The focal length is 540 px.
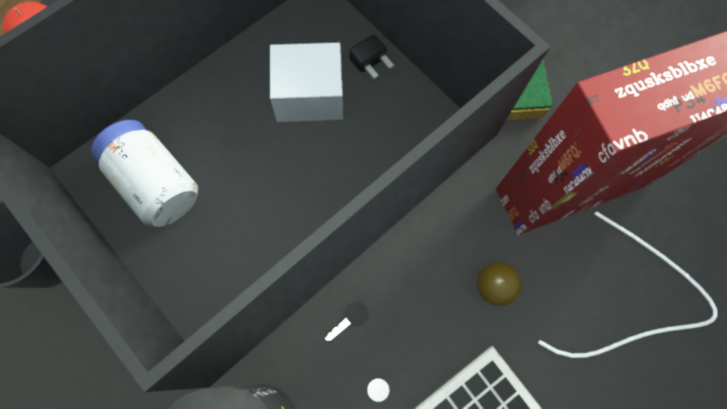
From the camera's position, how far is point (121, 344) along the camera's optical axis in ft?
1.185

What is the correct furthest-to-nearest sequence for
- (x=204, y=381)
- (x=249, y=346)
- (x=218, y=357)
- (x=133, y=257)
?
1. (x=133, y=257)
2. (x=249, y=346)
3. (x=204, y=381)
4. (x=218, y=357)

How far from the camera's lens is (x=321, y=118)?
594mm

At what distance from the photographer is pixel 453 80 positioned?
0.579 m

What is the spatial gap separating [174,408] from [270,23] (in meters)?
0.460

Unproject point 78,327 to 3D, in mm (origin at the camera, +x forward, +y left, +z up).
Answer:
(528, 280, -121)

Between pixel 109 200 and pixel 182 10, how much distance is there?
0.687 feet

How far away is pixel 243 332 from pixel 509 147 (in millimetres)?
351

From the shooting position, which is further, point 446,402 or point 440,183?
point 440,183

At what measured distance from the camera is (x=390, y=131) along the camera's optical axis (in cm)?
59.8

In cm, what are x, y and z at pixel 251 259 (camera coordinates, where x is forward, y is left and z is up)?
(55.0, 11.4, -5.6)

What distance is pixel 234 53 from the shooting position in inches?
24.54

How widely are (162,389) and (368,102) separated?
1.200 feet

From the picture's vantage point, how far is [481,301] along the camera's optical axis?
545mm

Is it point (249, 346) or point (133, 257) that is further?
point (133, 257)

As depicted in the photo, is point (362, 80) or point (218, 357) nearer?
point (218, 357)

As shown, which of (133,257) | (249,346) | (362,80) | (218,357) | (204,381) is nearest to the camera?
(218,357)

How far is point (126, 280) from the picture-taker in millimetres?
498

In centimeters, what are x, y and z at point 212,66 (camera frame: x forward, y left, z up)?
(61.7, 17.4, 15.8)

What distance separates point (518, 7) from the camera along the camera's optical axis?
25.82 inches

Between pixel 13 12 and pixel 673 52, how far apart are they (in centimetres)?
63.1

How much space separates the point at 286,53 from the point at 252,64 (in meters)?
0.074

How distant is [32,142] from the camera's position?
0.530m
